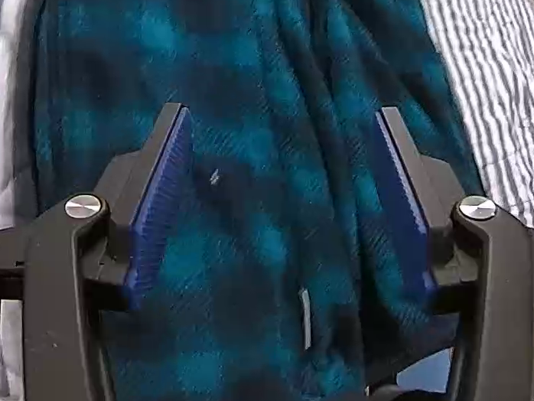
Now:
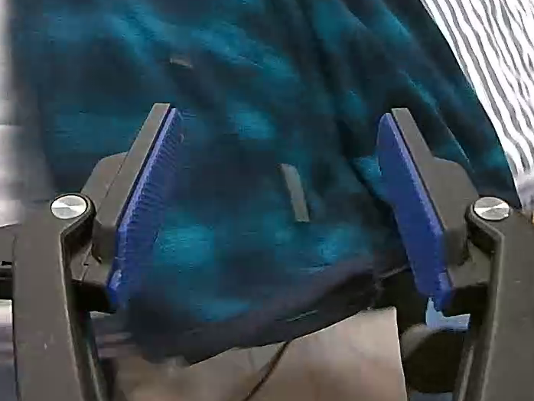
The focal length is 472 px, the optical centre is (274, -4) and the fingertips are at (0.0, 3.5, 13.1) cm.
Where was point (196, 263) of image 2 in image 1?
[204, 390]
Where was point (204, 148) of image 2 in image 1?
[223, 273]
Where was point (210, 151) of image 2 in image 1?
[228, 274]
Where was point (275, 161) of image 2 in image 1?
[290, 287]
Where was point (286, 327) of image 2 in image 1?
out of view
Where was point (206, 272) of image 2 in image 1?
[212, 397]
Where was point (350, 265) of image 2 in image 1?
out of view
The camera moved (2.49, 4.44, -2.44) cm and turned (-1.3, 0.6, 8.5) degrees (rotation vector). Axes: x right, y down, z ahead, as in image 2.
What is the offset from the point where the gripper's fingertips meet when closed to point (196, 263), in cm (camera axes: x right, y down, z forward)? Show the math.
Match in image 1: (204, 390)
Lens distortion: too large to triangulate
Estimated depth ≈ 16.2 cm
Right of the camera ≈ -3.0 cm
Down from the camera ≈ 10.5 cm
Offset = (right, down, depth) - fingertips = (-3.0, 10.5, 16.2) - (0.0, 3.5, 13.1) = (-3.0, 7.0, 3.1) cm
Would the fingertips close on that exact spot? no
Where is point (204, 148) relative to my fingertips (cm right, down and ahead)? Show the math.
Match in image 1: (223, 273)
Lens distortion: too large to triangulate
Estimated depth ≈ 20.0 cm
Right of the camera ≈ -3.1 cm
Down from the camera ≈ 6.8 cm
Offset = (right, down, depth) - fingertips = (-3.1, 6.8, 20.0) - (0.0, 3.5, 13.1) = (-3.1, 3.3, 6.9) cm
Would the fingertips close on that exact spot? no
